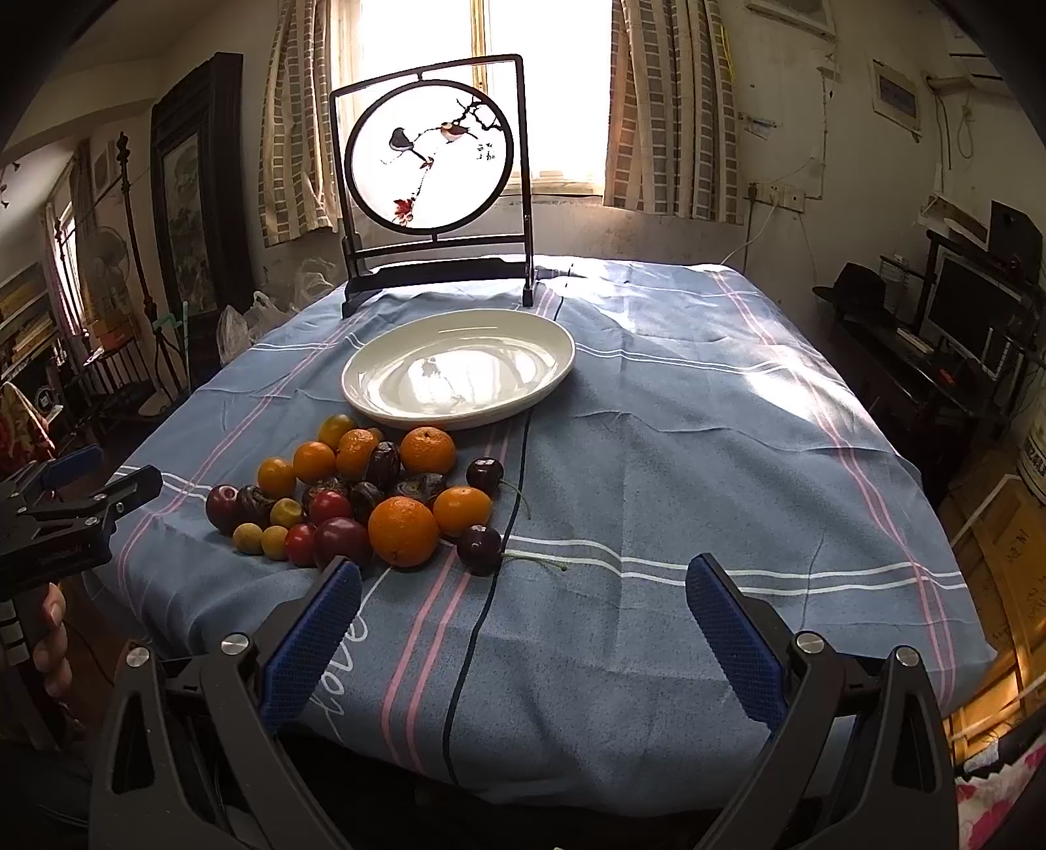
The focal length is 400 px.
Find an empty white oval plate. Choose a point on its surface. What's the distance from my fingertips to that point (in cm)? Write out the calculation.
Where the fingertips would meet: at (528, 556), depth ≈ 12.9 cm
Empty white oval plate: at (458, 370), depth ≈ 44.9 cm
Ahead = object depth - fingertip depth = 44.9 - 12.9 = 32.0 cm
Right of the fingertips ≈ -7.7 cm
Down from the fingertips ≈ -12.2 cm
Distance = √(ahead² + right² + down²) = √(32.0² + (-7.7)² + (-12.2)²) = 35.1 cm
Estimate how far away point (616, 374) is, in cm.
43.7
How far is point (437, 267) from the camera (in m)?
0.683
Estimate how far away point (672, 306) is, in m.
0.609
